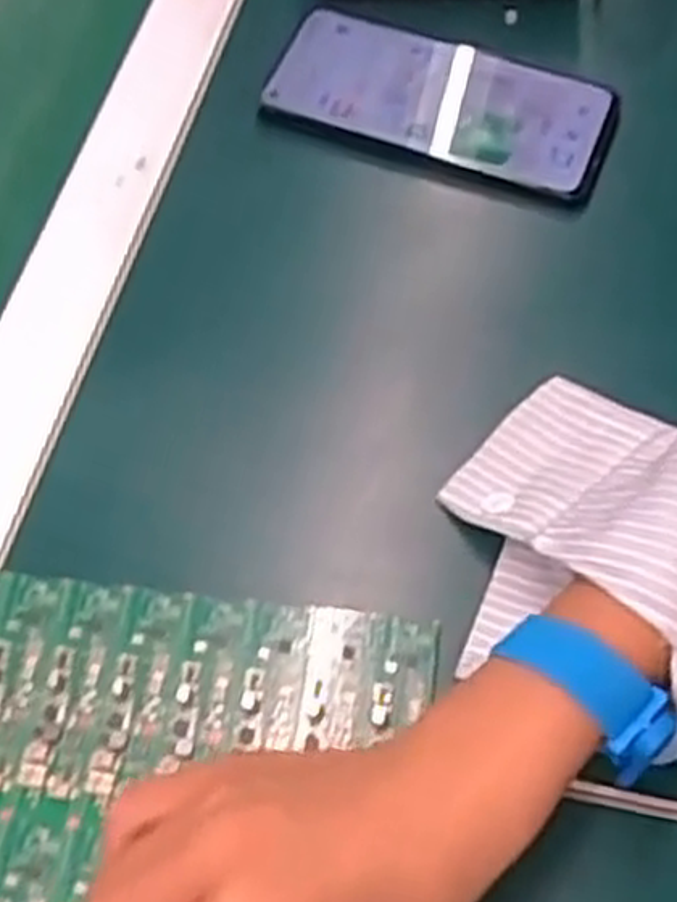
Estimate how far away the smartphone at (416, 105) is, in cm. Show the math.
Edges: (282, 55), (606, 152)
True span across the line of sight ≈ 15.5 cm
Apparent span = √((606 − 282)² + (152 − 55)²) = 338 px
Focal length ≈ 1170 px
Depth = focal length × true span / apparent span = 1170 × 15.5 / 338 = 53.7 cm
